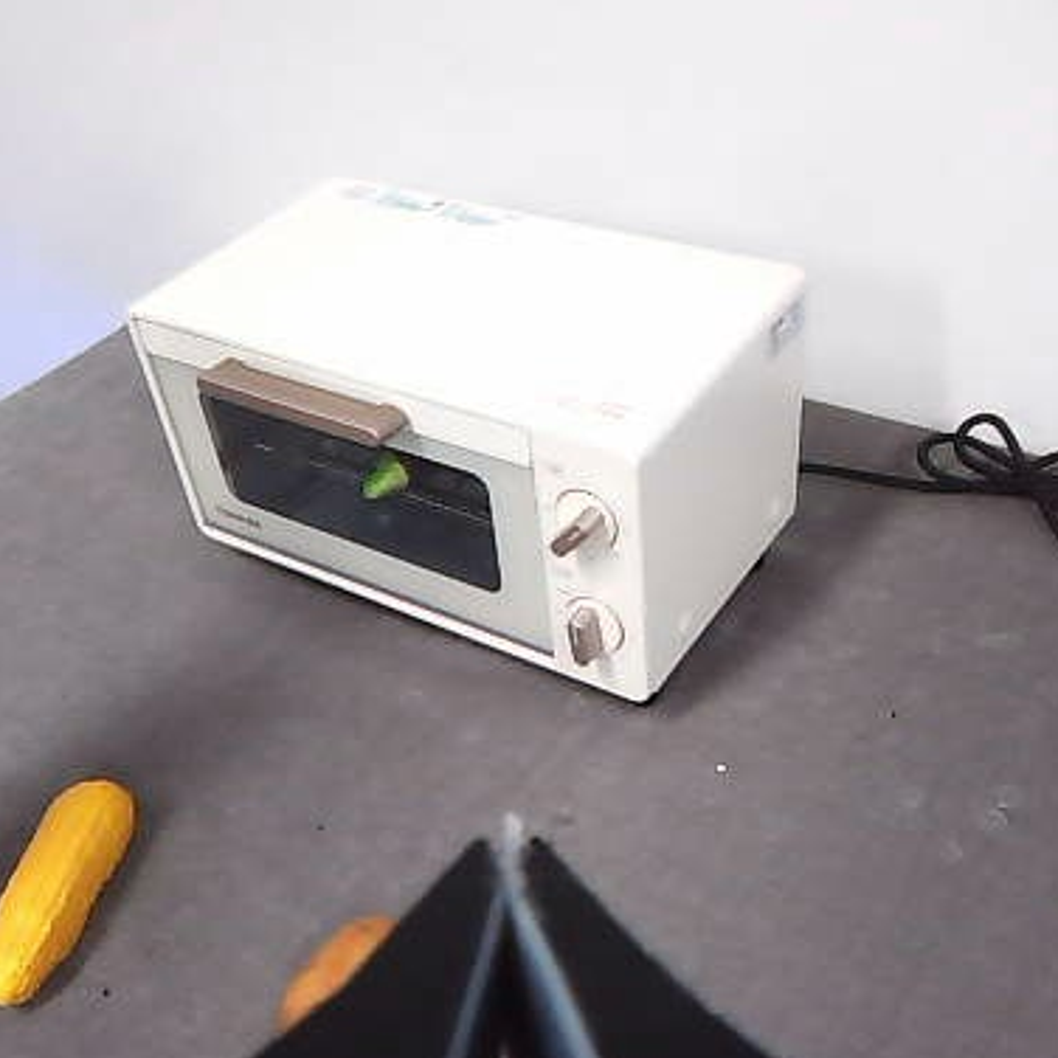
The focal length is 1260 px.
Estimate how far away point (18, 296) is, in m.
1.489
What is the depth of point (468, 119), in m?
0.982
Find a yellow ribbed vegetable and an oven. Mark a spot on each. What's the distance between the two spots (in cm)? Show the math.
Yellow ribbed vegetable: pixel (60, 890), depth ~ 66.1 cm
Oven: pixel (519, 291), depth ~ 73.9 cm
Difference in the image plane ~ 40.9 cm
Depth difference = 73.9 - 66.1 = 7.8 cm
Distance = sqrt(difference in the image plane**2 + depth difference**2) = sqrt(40.9**2 + 7.8**2) = 41.6 cm
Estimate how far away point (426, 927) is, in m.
0.107
